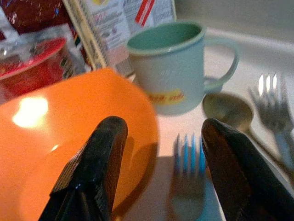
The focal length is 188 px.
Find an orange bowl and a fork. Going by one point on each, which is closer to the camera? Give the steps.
Orange bowl: at (68, 138), depth ~ 20.2 cm
Fork: at (188, 151), depth ~ 16.6 cm
Comparison: 16.6 < 20.2
Closer to the camera: fork
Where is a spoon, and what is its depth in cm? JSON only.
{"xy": [228, 108], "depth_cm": 19.3}
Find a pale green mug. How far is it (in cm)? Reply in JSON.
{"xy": [170, 69], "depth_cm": 17.1}
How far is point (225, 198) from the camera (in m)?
0.08
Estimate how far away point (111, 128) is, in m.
0.09
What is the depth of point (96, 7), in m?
0.23
